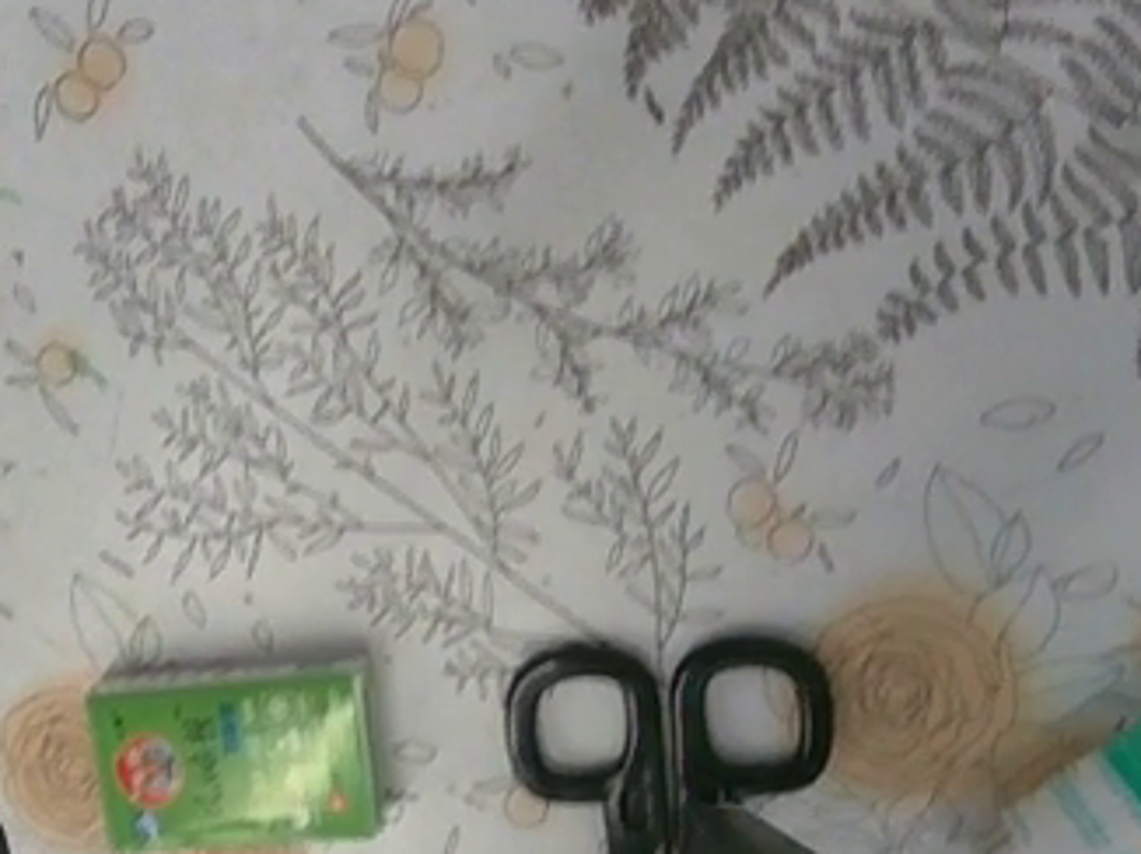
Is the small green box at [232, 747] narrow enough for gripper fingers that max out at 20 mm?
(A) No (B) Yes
(A)
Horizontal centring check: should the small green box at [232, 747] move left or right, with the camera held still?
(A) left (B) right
(B)
